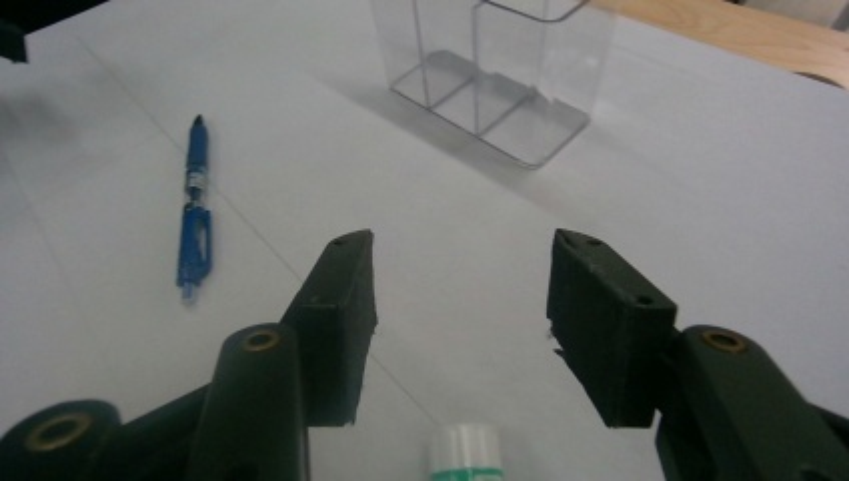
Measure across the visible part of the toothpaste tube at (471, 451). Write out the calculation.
Actual size ≈ 2.4 cm
Edge pixels: (429, 451), (499, 451)
Size in pixels = 499 - 429 = 70 px
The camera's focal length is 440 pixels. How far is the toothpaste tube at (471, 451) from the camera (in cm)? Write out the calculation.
Distance from the camera = focal length * actual size / size in pixels = 440 * 2.4 / 70 = 15.1 cm
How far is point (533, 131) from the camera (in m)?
0.222
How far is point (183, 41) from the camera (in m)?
0.374
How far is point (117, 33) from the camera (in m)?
0.394
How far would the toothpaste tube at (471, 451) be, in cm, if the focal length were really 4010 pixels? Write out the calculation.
Distance from the camera = focal length * actual size / size in pixels = 4010 * 2.4 / 70 = 137.5 cm
